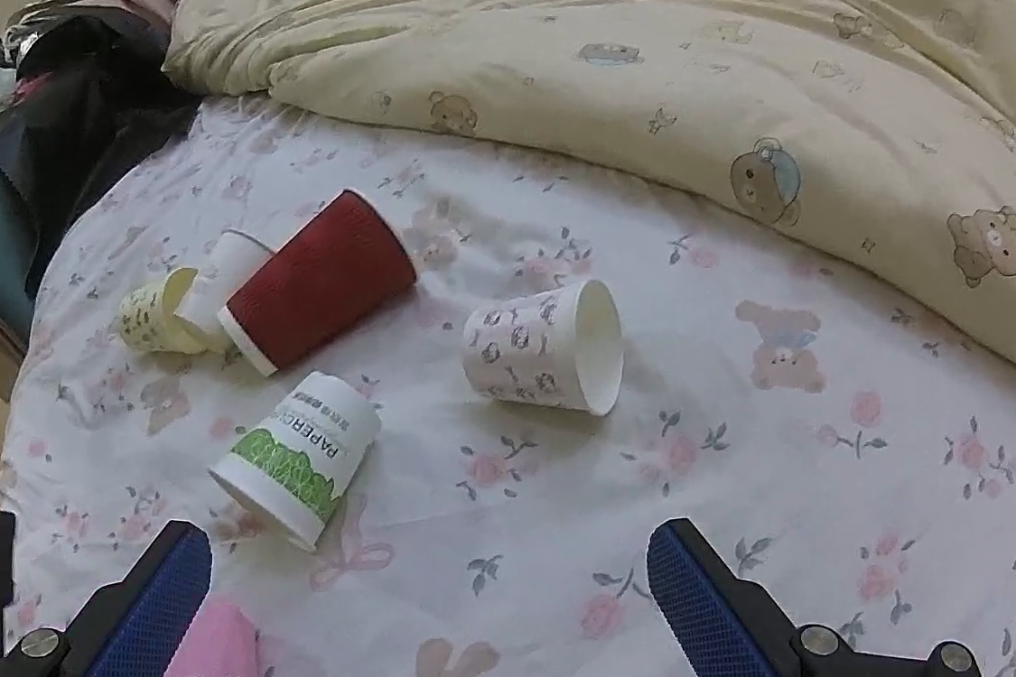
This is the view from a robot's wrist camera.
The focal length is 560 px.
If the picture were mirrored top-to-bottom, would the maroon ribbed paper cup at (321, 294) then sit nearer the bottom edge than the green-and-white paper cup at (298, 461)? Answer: yes
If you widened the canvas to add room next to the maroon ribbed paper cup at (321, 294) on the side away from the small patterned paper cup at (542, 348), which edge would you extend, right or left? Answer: left
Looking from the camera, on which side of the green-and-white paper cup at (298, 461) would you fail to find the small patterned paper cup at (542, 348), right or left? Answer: left
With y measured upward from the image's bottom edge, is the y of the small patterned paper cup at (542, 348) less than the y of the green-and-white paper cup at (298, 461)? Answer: no
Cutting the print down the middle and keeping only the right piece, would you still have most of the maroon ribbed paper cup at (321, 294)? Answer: no
